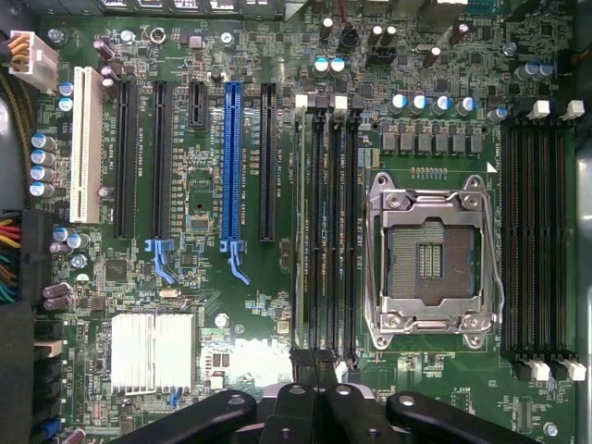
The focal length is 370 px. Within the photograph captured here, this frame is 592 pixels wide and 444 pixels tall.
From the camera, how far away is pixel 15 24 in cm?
20.3

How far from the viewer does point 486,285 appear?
0.705 ft

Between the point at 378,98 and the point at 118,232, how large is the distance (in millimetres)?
171

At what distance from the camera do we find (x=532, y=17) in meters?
0.223

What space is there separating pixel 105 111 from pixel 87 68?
0.94 inches

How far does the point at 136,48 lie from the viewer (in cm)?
21.5

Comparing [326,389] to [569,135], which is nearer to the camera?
[326,389]

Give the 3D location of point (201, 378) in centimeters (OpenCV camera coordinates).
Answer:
(-5.5, 8.9, 21.1)

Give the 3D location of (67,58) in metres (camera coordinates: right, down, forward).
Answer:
(-0.135, -0.099, 0.213)

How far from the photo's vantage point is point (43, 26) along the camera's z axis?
214 mm

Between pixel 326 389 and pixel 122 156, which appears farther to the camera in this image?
pixel 122 156

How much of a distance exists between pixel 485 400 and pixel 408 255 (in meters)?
0.099

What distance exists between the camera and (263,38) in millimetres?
217

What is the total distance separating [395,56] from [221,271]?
161 mm

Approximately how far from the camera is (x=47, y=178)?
207 mm

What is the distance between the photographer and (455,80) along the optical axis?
0.220 meters

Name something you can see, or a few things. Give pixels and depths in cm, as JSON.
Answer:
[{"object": "CPU socket", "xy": [430, 260], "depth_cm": 21.4}, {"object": "ram", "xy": [301, 232], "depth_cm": 21.2}]
